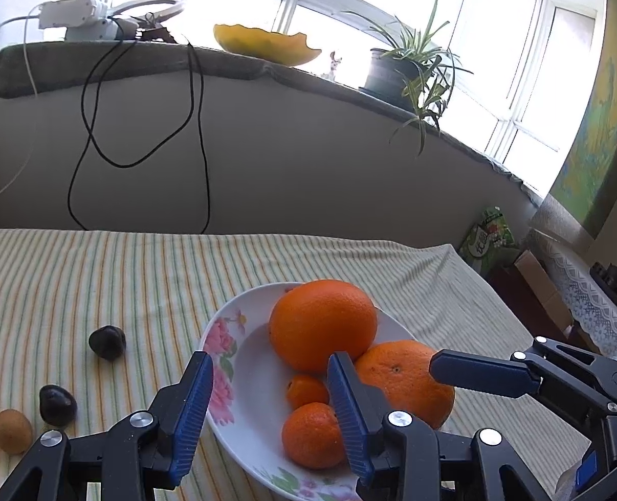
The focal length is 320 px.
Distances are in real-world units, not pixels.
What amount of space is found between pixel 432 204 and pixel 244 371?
686 millimetres

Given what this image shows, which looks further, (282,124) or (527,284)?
(527,284)

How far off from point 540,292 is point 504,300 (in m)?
0.122

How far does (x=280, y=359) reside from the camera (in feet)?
0.699

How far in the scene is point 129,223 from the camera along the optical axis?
1.512 feet

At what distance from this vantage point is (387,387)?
0.528 feet

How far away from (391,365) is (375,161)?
1.638 ft

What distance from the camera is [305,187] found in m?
0.573

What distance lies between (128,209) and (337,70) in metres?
1.044

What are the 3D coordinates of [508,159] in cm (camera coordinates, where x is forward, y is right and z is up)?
(209.7, 163.8, 75.8)

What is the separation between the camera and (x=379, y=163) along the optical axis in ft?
1.991

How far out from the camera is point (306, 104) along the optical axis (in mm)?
477

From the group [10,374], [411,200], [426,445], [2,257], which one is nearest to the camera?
[426,445]

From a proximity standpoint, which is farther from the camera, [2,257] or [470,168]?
[470,168]

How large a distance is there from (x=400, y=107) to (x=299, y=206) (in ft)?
0.950

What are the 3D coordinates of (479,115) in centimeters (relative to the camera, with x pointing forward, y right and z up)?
(174.5, 116.2, 91.7)

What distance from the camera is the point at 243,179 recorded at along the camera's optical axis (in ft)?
1.682

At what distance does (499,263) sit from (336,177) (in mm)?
613

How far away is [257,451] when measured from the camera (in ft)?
0.446

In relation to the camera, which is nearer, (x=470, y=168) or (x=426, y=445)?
(x=426, y=445)

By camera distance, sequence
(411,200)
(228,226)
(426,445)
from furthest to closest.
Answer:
(411,200), (228,226), (426,445)

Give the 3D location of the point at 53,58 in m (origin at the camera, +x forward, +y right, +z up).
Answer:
(0.263, -0.335, 0.284)

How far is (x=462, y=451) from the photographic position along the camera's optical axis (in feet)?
0.213
